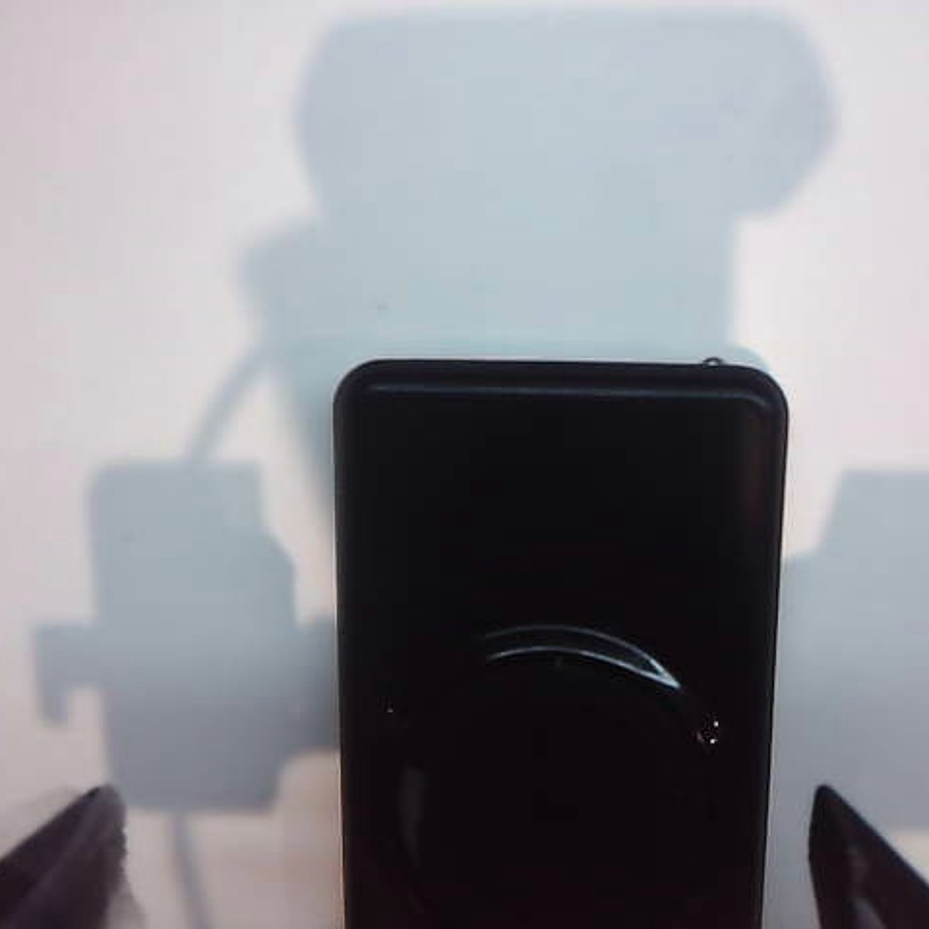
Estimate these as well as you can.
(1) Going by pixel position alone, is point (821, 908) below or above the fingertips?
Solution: below
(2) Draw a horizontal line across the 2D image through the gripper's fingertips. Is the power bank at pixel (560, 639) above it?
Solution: yes
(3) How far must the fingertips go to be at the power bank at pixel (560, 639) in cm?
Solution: 4.2 centimetres
